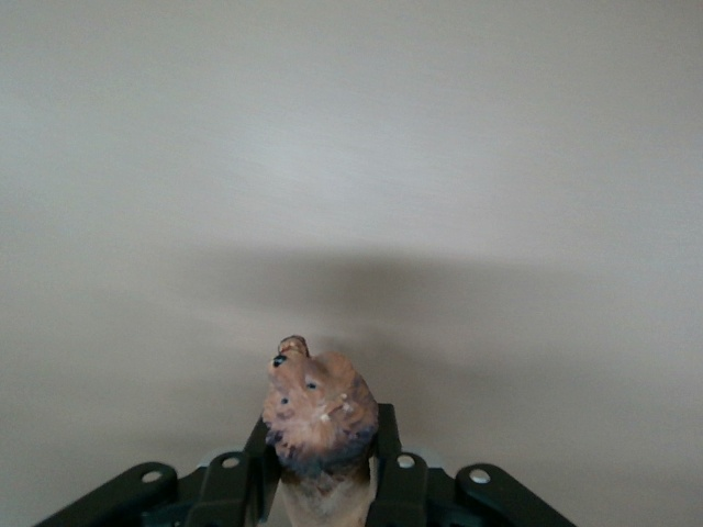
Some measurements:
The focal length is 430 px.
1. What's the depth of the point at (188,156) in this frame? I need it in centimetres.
22.1 centimetres.
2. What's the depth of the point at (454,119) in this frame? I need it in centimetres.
21.6 centimetres.
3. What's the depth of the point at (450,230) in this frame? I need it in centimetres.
22.3 centimetres.
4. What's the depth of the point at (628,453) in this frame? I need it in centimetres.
23.5 centimetres.
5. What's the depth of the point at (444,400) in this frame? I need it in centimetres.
23.4 centimetres.
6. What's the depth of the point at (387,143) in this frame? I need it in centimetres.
21.8 centimetres.
